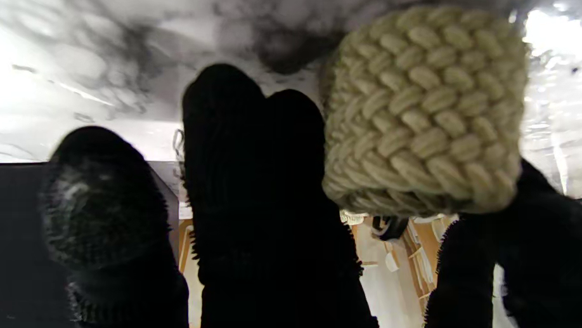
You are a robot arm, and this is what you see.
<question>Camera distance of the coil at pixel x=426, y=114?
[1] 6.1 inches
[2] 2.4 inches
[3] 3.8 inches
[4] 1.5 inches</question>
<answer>[2]</answer>
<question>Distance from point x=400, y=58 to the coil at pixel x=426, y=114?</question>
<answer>0.5 inches</answer>
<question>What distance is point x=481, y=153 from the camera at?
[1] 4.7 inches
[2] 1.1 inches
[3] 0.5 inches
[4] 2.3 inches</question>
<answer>[4]</answer>
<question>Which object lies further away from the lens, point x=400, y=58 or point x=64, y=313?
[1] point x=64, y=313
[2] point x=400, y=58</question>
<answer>[1]</answer>
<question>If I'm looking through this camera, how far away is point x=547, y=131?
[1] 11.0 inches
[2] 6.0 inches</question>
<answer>[2]</answer>
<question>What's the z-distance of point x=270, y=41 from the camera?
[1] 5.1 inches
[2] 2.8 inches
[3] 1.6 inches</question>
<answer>[2]</answer>
